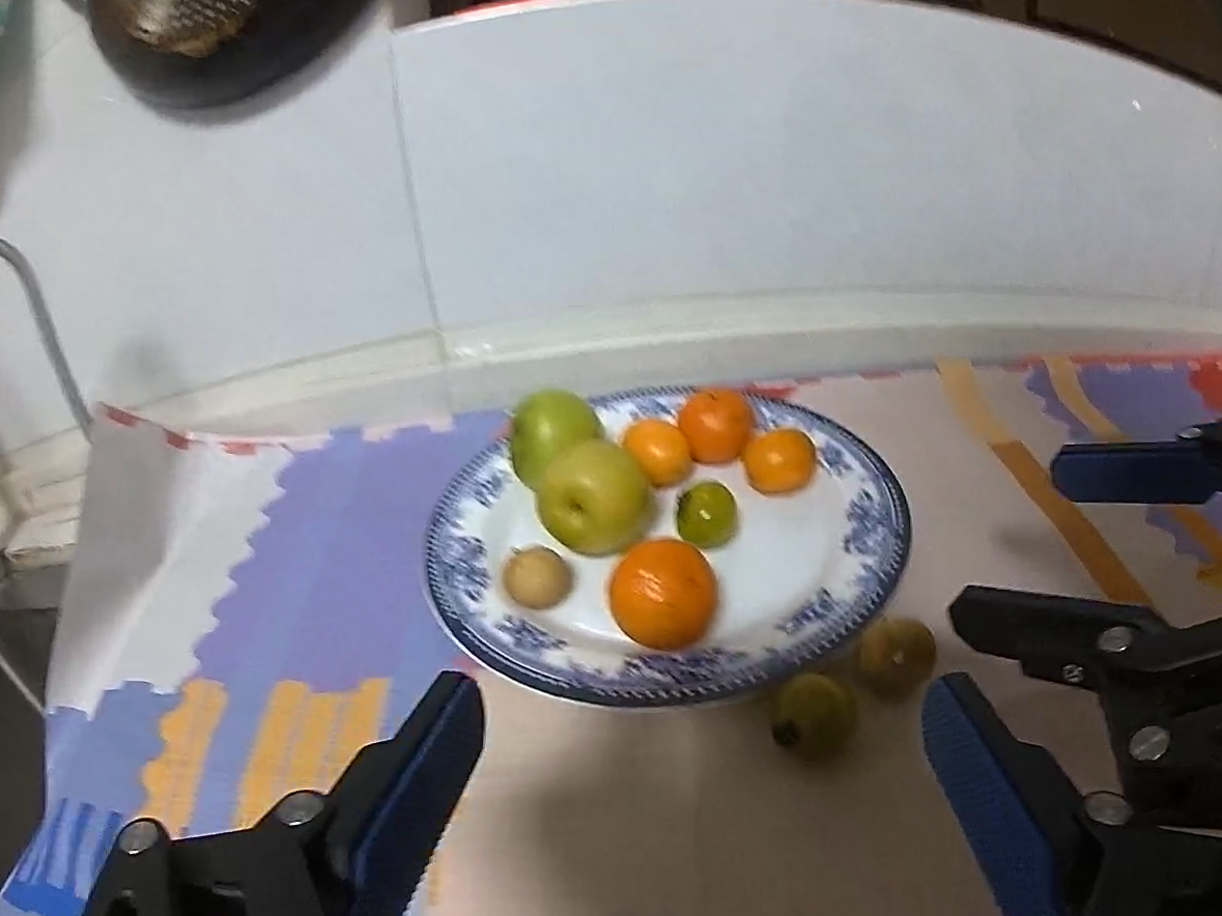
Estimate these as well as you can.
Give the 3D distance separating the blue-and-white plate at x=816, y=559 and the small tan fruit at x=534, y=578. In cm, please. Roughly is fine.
About 12 centimeters.

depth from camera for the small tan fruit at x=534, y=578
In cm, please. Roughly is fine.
About 24 centimeters.

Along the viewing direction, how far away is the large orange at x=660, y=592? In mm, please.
About 217 millimeters.

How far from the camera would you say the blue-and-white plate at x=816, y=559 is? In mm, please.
About 268 millimeters.

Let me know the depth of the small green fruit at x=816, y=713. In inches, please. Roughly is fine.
About 7 inches.

